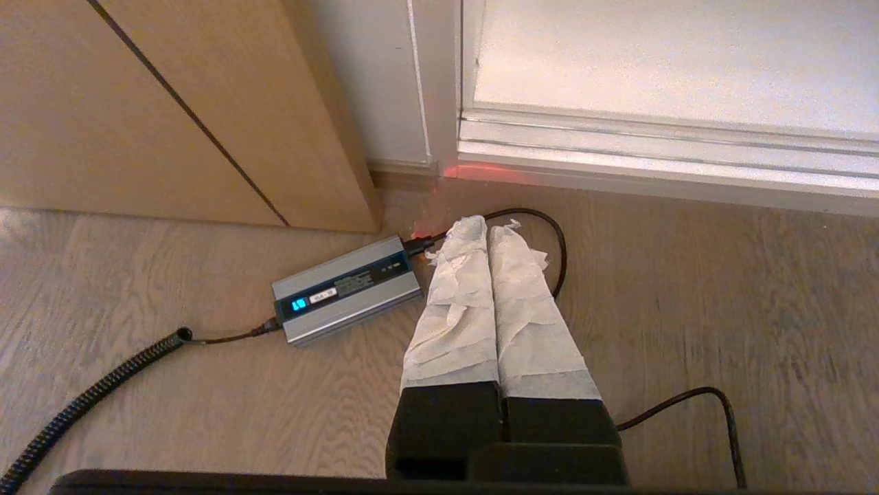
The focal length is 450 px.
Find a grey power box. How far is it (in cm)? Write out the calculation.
Position in the image: (334, 294)
Endpoints: (277, 318), (410, 265)
Size in pixels = √((410 − 277)² + (318 − 265)²) = 143 px
Real size ≈ 22.1 cm
Distance from the camera = focal length × real size / size in pixels = 450 × 22.1 / 143 = 69.5 cm
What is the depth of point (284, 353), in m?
0.729
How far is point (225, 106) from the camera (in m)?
0.477
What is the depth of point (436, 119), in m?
0.672
